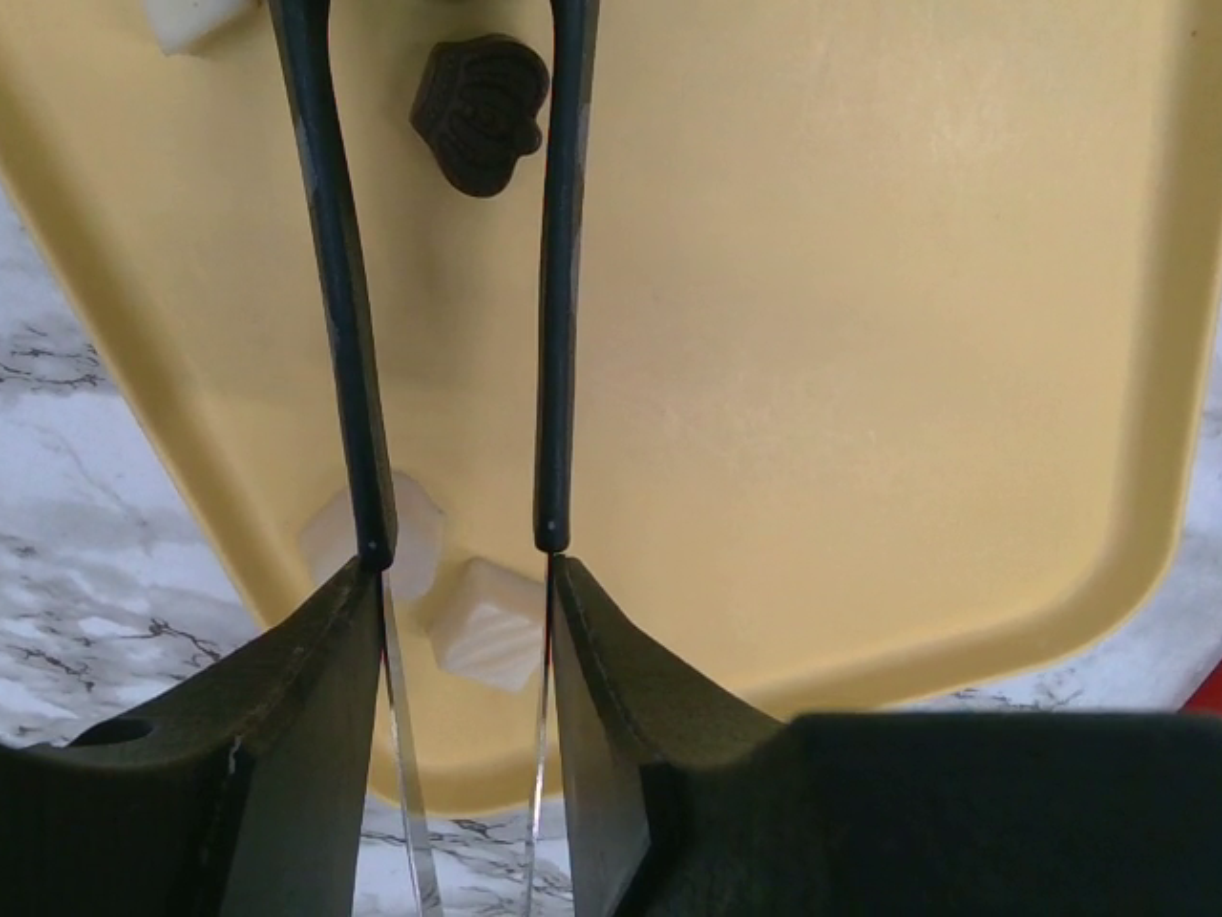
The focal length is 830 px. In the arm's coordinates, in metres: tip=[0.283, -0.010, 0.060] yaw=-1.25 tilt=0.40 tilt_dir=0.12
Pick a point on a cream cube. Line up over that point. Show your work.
Cream cube: pixel (489, 621)
Spot straight below the gripper: (455, 457)
Gap right in the picture ≈ 0.006 m
Gap up in the picture ≈ -0.036 m
Picture right, in the arm's axes = (cos(yaw), sin(yaw)) = (cos(-1.25), sin(-1.25)) = (0.315, -0.949)
Picture up, in the arm's axes = (-sin(yaw), cos(yaw)) = (0.949, 0.315)
Move = gap right * picture right + gap up * picture up = 0.006 * (0.315, -0.949) + (-0.036) * (0.949, 0.315) = (-0.032, -0.017) m
Goal = tip + move = (0.283, -0.010) + (-0.032, -0.017) = (0.251, -0.027) m
Length of the move = sqrt((-0.032)^2 + (-0.017)^2) = 0.036 m
Already lined up (within 0.02 m)? 0.036 >= 0.02, so no
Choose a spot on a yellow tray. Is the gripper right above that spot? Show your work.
Yellow tray: pixel (911, 186)
Spot straight below the gripper: (455, 457)
Gap right in the picture ≈ 0.094 m
Gap up in the picture ≈ 0.060 m
Picture right, in the arm's axes = (cos(yaw), sin(yaw)) = (cos(-1.25), sin(-1.25)) = (0.315, -0.949)
Picture up, in the arm's axes = (-sin(yaw), cos(yaw)) = (0.949, 0.315)
Move = gap right * picture right + gap up * picture up = 0.094 * (0.315, -0.949) + 0.060 * (0.949, 0.315) = (0.087, -0.070) m
Goal = tip + move = (0.283, -0.010) + (0.087, -0.070) = (0.370, -0.080) m
Length of the move = sqrt(0.087^2 + (-0.070)^2) = 0.112 m
Lined up (within 0.02 m)? 0.112 >= 0.02, so no
